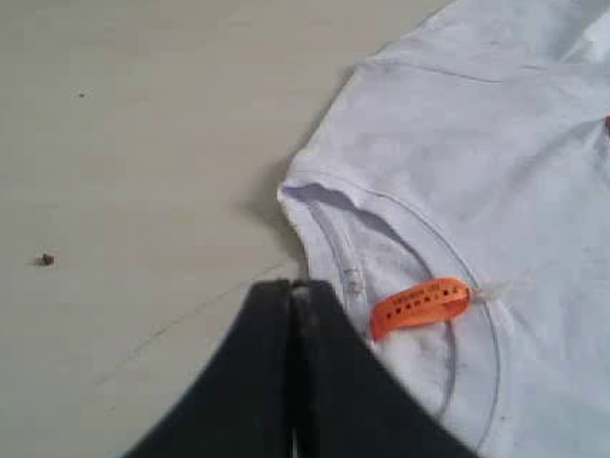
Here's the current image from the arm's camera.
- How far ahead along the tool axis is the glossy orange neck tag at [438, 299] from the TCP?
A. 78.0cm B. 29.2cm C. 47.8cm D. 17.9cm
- D.
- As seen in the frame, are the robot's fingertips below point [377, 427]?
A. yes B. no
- B.
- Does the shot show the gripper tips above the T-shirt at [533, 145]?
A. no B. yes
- A.
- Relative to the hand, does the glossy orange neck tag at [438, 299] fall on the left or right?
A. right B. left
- A.
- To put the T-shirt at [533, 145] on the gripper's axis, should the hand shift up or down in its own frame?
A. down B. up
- A.
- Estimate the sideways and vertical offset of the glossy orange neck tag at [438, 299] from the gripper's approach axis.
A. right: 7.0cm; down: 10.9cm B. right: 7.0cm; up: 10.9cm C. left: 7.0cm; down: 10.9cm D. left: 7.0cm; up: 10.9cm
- A.
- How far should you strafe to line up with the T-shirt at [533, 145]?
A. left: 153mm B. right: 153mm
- B.
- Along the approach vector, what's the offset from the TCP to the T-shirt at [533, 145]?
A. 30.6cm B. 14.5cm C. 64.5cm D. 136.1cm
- A.
